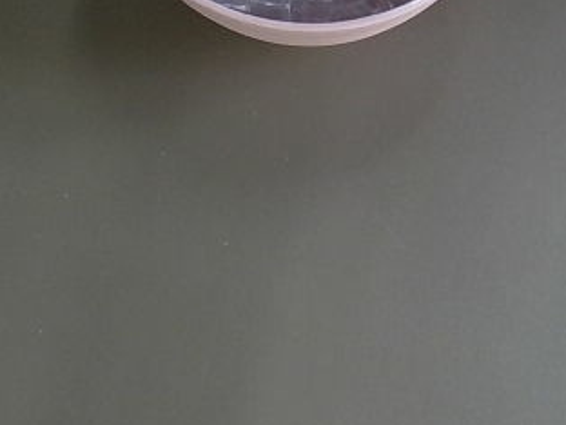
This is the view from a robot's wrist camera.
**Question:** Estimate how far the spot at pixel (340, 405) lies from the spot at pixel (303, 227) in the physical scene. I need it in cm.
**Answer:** 9.1

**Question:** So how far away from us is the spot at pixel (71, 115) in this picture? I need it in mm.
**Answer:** 445

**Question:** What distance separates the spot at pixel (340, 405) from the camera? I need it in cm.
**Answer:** 41.8

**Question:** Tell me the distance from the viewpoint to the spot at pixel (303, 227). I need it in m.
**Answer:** 0.432

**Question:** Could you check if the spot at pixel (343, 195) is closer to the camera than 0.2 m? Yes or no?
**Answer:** no

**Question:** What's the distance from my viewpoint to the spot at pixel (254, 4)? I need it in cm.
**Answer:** 39.3

